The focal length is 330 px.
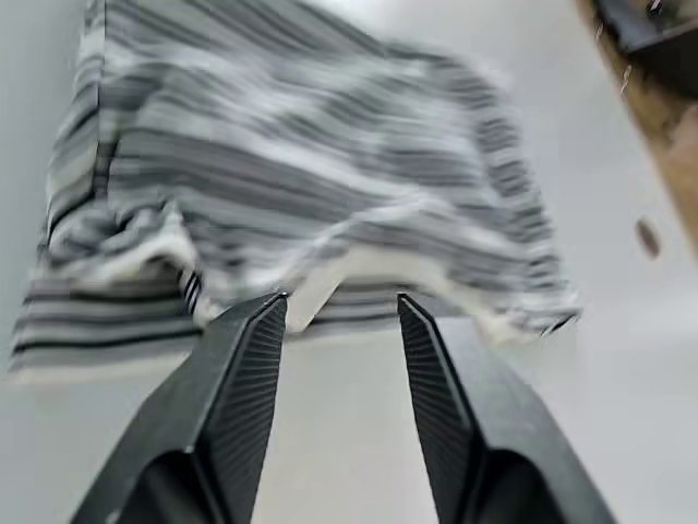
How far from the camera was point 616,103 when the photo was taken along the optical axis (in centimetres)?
45.0

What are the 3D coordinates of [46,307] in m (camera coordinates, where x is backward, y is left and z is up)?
(-0.118, 0.107, -0.009)

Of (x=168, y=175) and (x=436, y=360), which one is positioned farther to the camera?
(x=168, y=175)

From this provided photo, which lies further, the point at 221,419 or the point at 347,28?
the point at 347,28

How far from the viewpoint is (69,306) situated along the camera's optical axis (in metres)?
0.120

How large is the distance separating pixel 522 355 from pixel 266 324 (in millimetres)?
194

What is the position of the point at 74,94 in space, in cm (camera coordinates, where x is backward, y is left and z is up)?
(-14.3, 11.9, 8.2)

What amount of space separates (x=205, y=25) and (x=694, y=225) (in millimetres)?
615

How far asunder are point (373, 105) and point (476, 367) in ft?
0.672

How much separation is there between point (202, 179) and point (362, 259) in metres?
0.085

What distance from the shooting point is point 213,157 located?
0.158 m

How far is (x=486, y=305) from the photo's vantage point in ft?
0.690

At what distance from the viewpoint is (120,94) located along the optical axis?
0.153 metres

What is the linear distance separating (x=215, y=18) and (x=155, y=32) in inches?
1.48

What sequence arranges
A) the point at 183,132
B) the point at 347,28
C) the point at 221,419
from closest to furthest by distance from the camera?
the point at 221,419 → the point at 183,132 → the point at 347,28

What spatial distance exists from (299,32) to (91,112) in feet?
0.451

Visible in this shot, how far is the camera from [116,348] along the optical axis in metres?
0.123

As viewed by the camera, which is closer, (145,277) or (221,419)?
(221,419)

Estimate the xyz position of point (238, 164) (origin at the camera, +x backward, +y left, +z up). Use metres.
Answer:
(-0.162, 0.053, 0.058)

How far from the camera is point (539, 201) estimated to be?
0.278 metres

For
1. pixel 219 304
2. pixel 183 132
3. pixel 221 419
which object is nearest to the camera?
pixel 221 419

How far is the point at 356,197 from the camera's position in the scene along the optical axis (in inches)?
7.06

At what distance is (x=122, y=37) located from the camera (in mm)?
162
